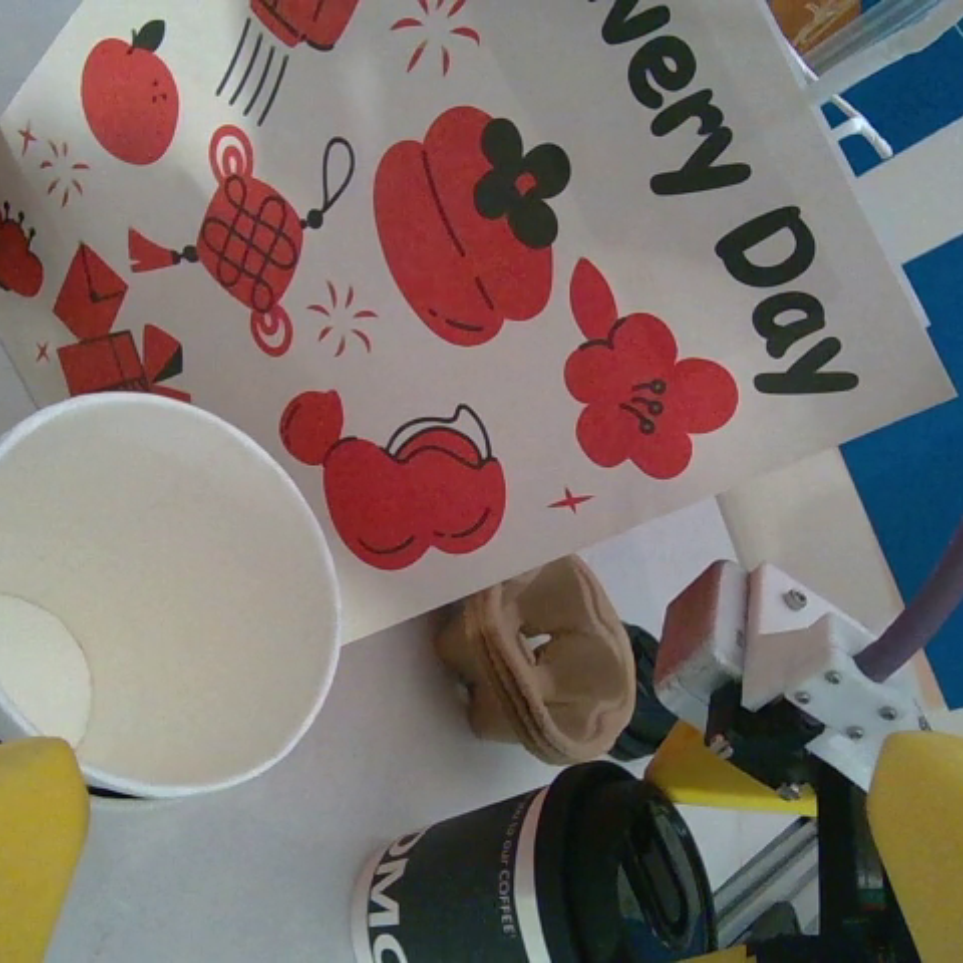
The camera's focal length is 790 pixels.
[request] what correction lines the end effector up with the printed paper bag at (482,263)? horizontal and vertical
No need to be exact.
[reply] Right by 2 mm, then up by 35 mm.
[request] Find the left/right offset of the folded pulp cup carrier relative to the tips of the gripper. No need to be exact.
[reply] Right by 46 mm.
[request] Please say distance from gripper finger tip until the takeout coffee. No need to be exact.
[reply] About 167 mm.
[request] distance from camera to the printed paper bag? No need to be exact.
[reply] About 197 mm.
